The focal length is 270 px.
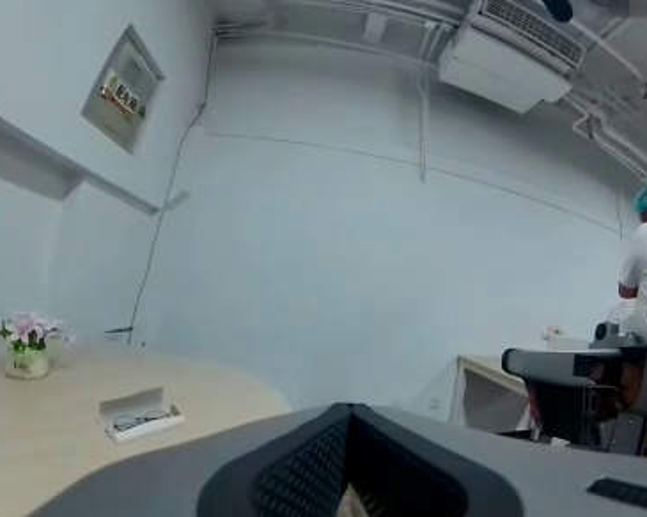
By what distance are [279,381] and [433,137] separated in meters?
2.174

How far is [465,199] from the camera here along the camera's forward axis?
1909 millimetres

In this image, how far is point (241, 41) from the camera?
6.133 ft

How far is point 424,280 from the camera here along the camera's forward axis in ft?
5.979

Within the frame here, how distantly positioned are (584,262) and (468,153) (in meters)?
1.633

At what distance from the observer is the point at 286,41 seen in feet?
6.156

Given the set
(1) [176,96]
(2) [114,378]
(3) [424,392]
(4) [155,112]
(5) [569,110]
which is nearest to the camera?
(2) [114,378]

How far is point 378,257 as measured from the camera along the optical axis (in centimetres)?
181.7

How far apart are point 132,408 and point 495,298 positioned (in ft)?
7.372

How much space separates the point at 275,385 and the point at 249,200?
49.99 inches

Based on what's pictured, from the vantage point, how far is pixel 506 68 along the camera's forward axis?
58.79 inches

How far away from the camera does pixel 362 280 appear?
1795mm

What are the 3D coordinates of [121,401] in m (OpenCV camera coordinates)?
(-0.507, 0.346, 0.533)

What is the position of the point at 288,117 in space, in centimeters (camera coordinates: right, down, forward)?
(-27.4, -105.4, 188.0)

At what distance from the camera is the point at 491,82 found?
1667mm

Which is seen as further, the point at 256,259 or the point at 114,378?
the point at 256,259
